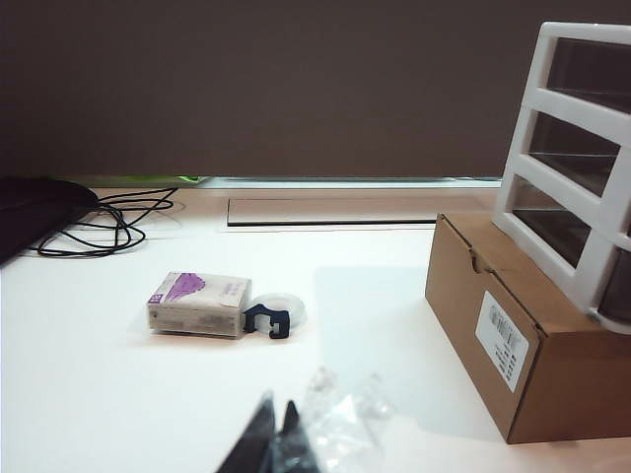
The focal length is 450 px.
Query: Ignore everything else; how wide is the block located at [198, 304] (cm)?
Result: 8 centimeters or so.
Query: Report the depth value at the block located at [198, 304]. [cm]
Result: It's 38 centimeters away.
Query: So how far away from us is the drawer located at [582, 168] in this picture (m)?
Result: I'd say 0.31 meters.
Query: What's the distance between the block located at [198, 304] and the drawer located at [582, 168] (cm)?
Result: approx 31 centimeters
